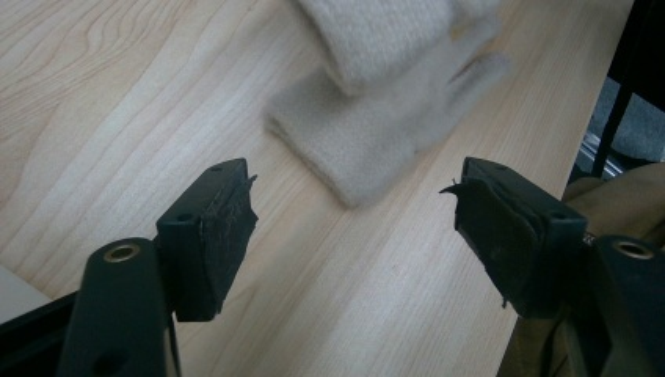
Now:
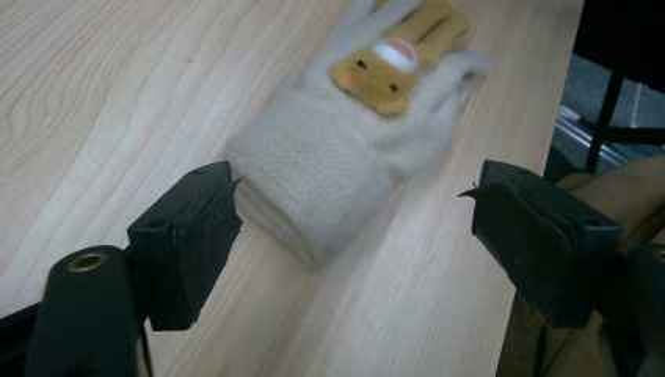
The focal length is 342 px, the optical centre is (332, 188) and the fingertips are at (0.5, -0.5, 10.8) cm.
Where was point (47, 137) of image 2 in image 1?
[118, 56]
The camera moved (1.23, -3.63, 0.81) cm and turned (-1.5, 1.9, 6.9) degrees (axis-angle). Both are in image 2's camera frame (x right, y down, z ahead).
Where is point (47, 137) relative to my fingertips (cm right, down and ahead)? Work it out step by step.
In image 1: (118, 56)
Lens distortion: small
Corrected for the turn = (118, 56) rotated by (1.5, -1.9, -6.9) degrees = (84, 71)
Shift in y = 71 - 137 = -66 px
Pixels from centre = 71 - 188 = -117 px
Depth = (focal length * move down - pixels from centre * move ahead) / shift = (342 * (-3.63) - (-117) * 0.81) / (-66) = (-1241.46 - (-94.77)) / (-66) = -1146.69 / (-66) = 17.4 cm
Right of the camera ~ -14.7 cm
Down from the camera ~ -2.6 cm
From the fingertips = (right, down, depth) - fingertips = (-14.7, -2.6, 17.4) - (0.5, -0.5, 10.8) = (-15.2, -2.1, 6.6) cm
Would the fingertips close on that exact spot? no
